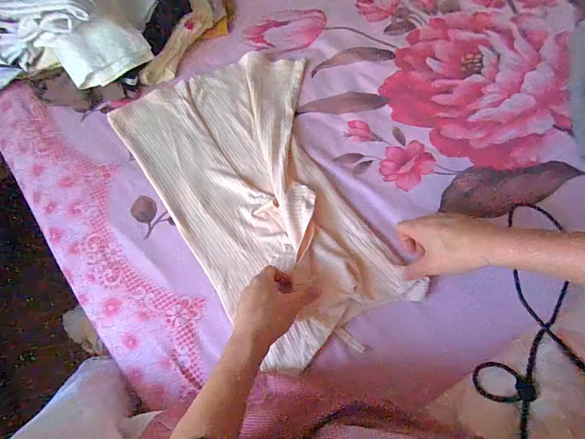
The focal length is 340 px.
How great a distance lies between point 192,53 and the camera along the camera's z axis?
2.295ft

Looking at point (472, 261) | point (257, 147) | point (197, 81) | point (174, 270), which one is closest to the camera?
point (472, 261)

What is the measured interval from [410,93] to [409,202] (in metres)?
0.227

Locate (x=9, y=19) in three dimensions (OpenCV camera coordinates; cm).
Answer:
(-48.3, -34.1, 57.6)

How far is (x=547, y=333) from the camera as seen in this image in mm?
393

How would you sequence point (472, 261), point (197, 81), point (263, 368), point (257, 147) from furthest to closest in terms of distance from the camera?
point (197, 81) > point (257, 147) > point (263, 368) > point (472, 261)

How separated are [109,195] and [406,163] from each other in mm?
508

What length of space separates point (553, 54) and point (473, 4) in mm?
195

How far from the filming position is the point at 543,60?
25.54 inches

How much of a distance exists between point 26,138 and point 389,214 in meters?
0.658

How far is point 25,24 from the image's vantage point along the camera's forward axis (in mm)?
556

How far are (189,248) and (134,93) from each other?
34.7 cm

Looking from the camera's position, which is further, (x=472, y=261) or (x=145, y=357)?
(x=145, y=357)

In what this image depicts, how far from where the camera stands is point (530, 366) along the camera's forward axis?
0.377 m

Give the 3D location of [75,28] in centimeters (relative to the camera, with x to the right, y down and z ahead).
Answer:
(-36.0, -31.8, 56.1)

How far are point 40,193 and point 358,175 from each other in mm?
549

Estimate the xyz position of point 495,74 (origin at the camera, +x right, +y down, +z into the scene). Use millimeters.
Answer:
(378, -270, 634)

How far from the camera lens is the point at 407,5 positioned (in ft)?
2.366

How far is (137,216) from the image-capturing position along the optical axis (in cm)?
55.2

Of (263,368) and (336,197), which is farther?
(336,197)

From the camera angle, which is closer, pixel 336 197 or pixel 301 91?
pixel 336 197

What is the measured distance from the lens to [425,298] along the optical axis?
0.488 meters

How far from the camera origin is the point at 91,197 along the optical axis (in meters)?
0.576
